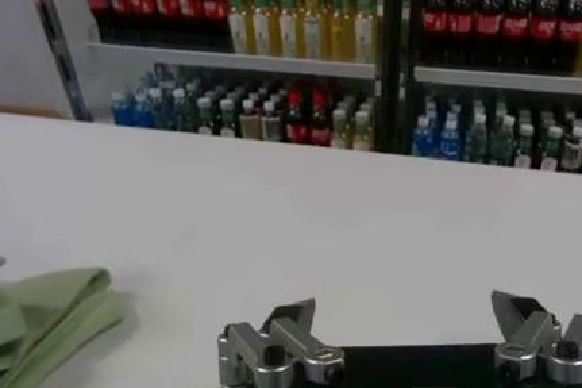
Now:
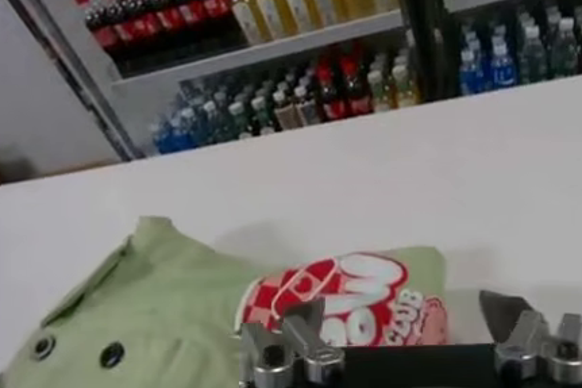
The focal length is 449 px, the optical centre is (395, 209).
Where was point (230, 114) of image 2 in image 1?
[197, 106]
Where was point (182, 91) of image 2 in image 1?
[155, 71]
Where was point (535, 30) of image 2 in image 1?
[483, 117]
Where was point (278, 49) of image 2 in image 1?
[260, 64]
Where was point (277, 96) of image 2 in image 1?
[246, 104]
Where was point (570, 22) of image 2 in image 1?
[512, 119]
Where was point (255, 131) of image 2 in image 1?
[216, 130]
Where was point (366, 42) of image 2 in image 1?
[340, 83]
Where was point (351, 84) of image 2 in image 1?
[317, 114]
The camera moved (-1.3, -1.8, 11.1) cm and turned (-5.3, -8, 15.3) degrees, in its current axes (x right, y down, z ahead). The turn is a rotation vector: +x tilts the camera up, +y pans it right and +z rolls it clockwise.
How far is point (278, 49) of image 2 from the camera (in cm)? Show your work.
Same point in image 1: (260, 64)
Lens distortion: small
Without the rotation = (260, 64) rotated by (5.3, 8, -15.3) degrees = (284, 56)
Shift in y = 56 - 49 = 7 px, too small to triangulate
Estimated depth ~ 117.1 cm
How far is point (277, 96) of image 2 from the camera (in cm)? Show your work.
Same point in image 1: (246, 104)
Lens distortion: small
Without the rotation = (246, 104) rotated by (5.3, 8, -15.3) degrees = (283, 99)
Shift in x = 283 - 277 = 6 px, too small to triangulate
Estimated depth ~ 127.3 cm
